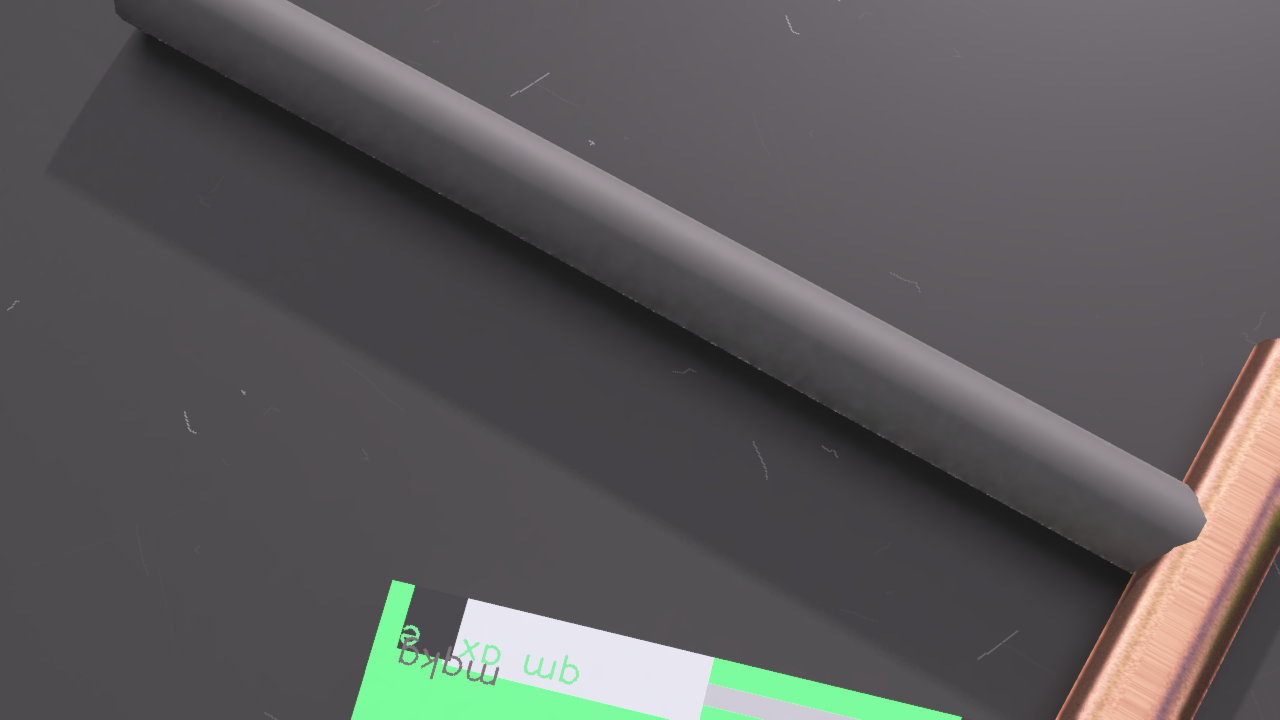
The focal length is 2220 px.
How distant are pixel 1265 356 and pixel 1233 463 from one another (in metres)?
0.031

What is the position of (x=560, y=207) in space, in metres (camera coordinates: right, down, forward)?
(-0.020, -0.038, 0.547)

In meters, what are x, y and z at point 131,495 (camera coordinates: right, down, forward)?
(-0.124, 0.033, 0.543)

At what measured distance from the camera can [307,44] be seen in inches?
22.16

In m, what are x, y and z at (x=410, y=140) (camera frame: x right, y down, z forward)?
(-0.057, -0.055, 0.556)

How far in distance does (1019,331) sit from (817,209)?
6.1 cm

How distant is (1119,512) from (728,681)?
0.099 m

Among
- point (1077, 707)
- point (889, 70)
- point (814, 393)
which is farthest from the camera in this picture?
point (889, 70)

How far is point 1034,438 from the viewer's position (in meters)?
0.523

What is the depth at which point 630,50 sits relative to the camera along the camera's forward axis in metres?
0.592

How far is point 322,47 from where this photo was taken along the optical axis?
56.2 centimetres

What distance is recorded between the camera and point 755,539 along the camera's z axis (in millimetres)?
540

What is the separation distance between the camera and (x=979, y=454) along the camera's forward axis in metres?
0.525

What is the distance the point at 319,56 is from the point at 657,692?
0.598 feet

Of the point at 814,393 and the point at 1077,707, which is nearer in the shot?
the point at 1077,707

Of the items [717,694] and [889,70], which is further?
[889,70]

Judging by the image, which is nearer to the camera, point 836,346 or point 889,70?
point 836,346

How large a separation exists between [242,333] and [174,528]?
0.174ft

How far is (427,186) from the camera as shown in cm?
56.6

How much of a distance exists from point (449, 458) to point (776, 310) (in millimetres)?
88

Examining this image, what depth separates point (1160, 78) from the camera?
23.23 inches

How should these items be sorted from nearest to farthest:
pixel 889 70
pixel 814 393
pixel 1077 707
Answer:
pixel 1077 707 → pixel 814 393 → pixel 889 70

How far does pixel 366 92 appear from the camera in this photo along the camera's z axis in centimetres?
55.8
